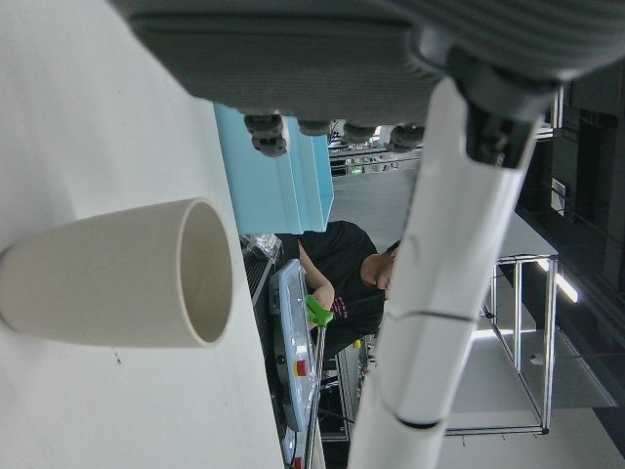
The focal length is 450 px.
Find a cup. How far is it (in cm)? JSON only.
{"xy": [138, 277], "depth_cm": 20.2}
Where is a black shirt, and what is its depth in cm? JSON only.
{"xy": [337, 251], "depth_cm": 174.2}
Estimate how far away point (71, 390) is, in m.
0.276
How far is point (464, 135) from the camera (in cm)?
7.4
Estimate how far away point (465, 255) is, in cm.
8.1
